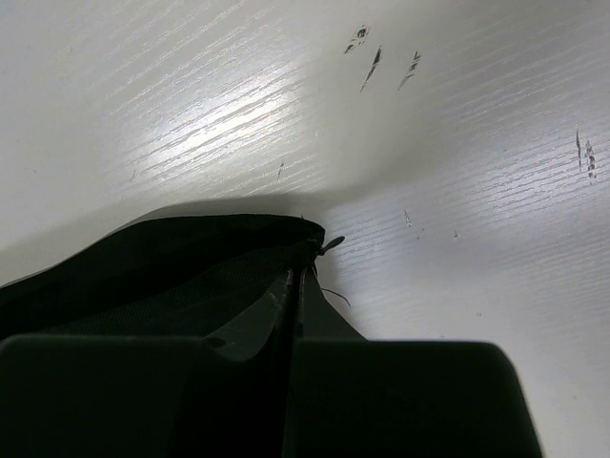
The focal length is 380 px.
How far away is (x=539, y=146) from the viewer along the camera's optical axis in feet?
0.471

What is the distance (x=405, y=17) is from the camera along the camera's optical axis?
0.129 metres

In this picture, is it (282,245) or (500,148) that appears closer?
(500,148)

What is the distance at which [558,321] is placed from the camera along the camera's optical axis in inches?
7.06

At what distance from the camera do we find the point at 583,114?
13.6 centimetres

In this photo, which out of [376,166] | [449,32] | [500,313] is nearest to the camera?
[449,32]

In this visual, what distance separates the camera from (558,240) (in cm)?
16.1

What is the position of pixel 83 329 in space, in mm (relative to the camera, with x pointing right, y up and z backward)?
(-129, -58, -207)

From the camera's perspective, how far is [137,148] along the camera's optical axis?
0.540ft

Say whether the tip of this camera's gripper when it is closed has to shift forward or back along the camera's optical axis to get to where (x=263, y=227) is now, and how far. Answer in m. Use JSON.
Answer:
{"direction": "forward", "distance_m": 0.022}

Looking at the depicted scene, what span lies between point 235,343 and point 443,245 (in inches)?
4.75

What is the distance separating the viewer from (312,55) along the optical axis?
0.139m

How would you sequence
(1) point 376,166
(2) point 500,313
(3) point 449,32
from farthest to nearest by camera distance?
(2) point 500,313, (1) point 376,166, (3) point 449,32

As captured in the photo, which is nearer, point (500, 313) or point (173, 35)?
point (173, 35)

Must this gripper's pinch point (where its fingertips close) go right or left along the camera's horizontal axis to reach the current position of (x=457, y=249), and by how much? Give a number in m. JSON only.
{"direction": "right", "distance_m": 0.071}

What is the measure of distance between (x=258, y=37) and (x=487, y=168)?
0.337 ft

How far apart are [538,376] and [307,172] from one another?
164 mm

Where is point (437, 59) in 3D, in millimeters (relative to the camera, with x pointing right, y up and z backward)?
(45, 60, -134)

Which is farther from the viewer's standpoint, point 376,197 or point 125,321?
point 125,321

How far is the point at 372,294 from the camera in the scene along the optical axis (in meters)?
0.186

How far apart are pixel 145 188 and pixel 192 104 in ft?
0.157

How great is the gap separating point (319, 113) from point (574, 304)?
0.485ft

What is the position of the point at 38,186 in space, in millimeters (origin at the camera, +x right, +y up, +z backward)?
(-134, 19, -180)

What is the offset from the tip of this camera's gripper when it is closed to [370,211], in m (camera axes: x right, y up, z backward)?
(0.031, 0.026, -0.016)

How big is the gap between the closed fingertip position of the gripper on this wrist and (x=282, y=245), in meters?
0.027

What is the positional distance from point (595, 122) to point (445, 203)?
60 millimetres

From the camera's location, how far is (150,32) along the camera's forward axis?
0.142m
